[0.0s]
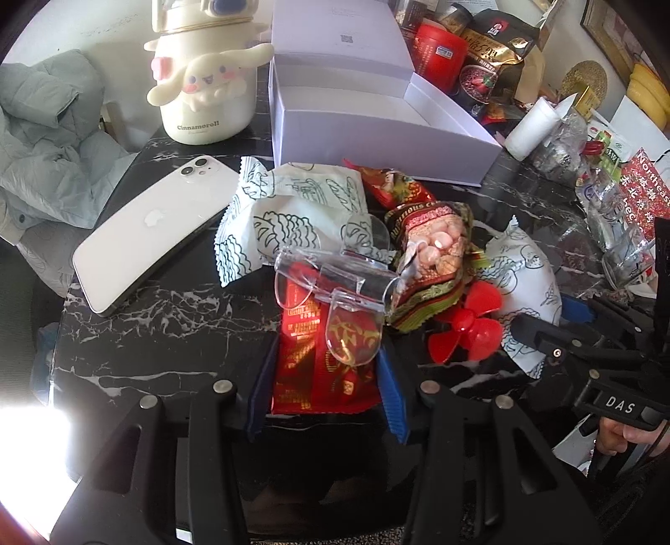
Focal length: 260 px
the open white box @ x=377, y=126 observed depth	17 cm
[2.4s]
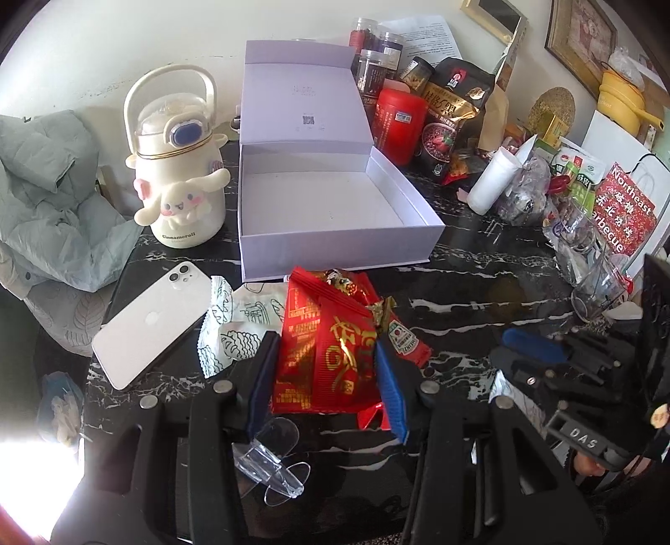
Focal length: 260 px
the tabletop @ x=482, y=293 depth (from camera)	29 cm
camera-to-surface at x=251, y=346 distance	17 cm
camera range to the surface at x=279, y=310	19 cm
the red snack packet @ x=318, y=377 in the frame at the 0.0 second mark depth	10 cm
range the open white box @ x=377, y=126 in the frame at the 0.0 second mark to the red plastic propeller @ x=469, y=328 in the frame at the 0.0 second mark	15 cm
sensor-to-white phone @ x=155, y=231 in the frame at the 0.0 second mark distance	14 cm
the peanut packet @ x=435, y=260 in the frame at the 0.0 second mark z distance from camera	12 cm
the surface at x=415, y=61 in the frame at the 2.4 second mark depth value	42 cm
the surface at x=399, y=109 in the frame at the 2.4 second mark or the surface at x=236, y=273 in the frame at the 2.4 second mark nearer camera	the surface at x=236, y=273 in the frame at the 2.4 second mark
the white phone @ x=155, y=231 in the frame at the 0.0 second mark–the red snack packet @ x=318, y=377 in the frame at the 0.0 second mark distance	14 cm
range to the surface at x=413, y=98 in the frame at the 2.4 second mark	39 cm
